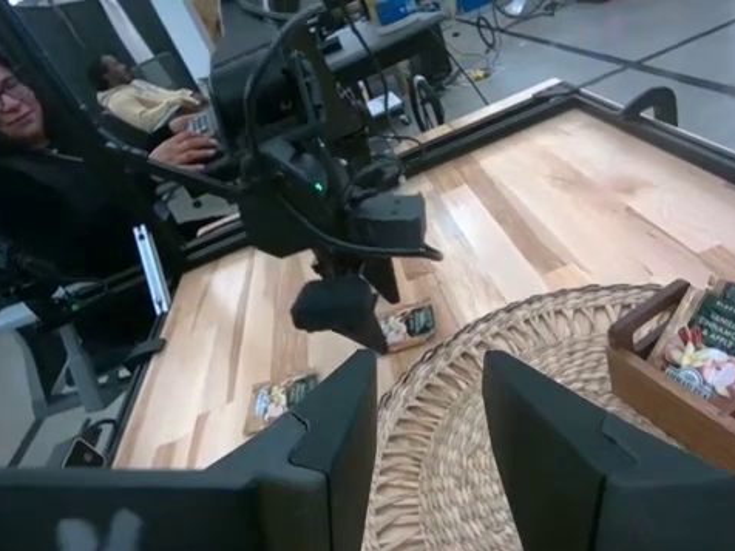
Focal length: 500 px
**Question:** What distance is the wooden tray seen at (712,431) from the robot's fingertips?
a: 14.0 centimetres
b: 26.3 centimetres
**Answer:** b

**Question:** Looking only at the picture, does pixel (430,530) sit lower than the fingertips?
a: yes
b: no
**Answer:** a

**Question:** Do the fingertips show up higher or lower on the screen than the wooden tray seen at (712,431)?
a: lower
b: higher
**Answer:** b

